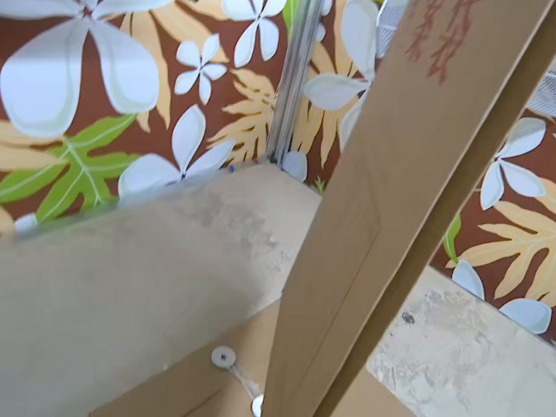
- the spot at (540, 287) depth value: 23.2in
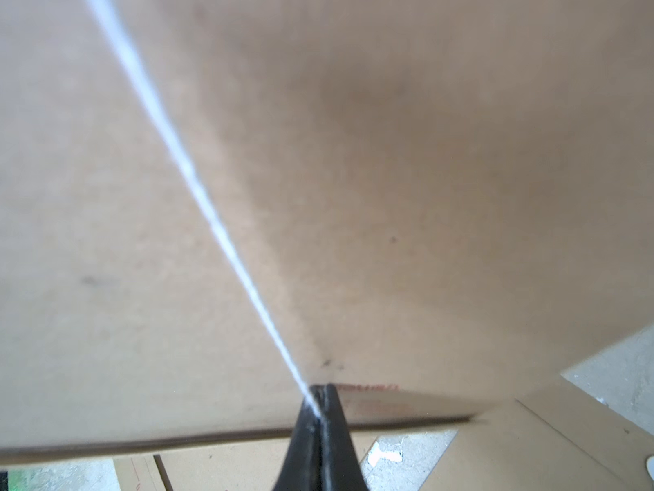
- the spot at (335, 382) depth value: 3.8in
